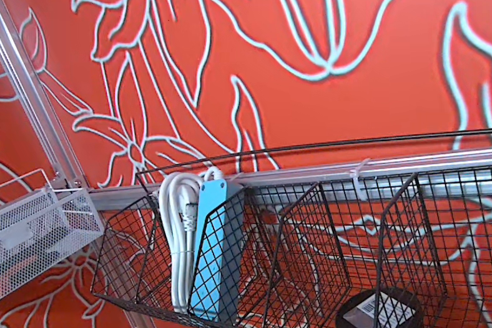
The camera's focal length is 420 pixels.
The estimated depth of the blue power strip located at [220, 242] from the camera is forty-eight centimetres.
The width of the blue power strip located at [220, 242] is five centimetres.
